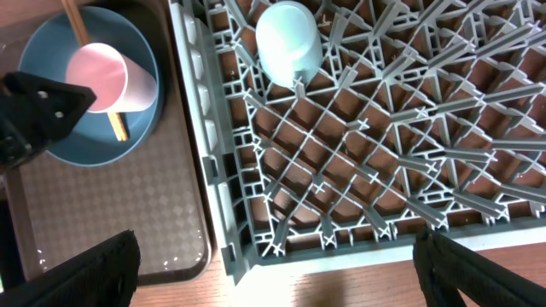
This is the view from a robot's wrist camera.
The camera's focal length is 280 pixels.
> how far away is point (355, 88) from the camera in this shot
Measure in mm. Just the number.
340
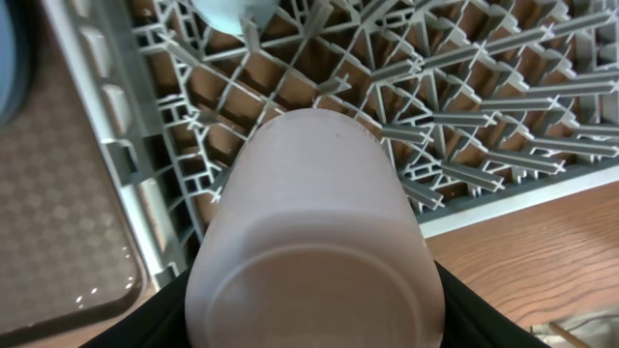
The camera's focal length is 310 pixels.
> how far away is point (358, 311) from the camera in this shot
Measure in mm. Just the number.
69
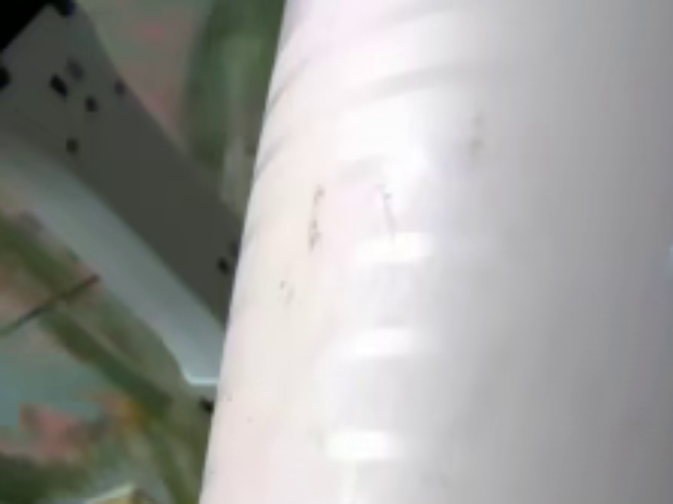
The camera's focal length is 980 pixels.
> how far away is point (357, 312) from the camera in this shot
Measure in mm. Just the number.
74
